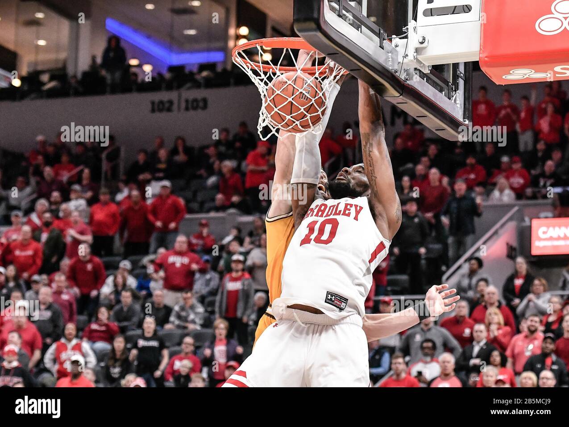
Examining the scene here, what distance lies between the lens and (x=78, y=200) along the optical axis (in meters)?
12.5

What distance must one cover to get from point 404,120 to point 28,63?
7.95 m

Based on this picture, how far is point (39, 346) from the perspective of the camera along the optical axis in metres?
9.93

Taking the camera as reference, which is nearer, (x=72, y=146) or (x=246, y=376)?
(x=246, y=376)

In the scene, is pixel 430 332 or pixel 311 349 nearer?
pixel 311 349

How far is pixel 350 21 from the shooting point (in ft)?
12.4

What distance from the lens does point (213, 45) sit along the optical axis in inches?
638

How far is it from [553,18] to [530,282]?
6134mm

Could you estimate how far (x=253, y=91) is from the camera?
1450 cm

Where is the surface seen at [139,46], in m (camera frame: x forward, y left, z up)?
(16.48, 2.91, 3.35)

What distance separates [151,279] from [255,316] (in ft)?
6.33

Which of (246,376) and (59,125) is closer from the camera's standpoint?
(246,376)

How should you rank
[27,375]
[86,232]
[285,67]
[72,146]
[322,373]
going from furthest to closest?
1. [72,146]
2. [86,232]
3. [27,375]
4. [285,67]
5. [322,373]

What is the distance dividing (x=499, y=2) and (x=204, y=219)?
8.87m

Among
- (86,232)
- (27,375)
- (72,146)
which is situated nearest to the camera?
(27,375)

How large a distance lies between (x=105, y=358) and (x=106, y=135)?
6263 mm

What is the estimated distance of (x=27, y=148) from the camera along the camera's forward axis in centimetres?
1565

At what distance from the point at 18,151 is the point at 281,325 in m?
12.5

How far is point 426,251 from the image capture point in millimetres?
10550

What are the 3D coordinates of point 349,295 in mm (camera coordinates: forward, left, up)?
(4235, -335, -424)

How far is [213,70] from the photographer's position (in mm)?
15490

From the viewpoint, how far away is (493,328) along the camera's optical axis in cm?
906

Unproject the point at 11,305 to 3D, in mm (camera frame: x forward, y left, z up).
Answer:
(10634, 3525, -1186)
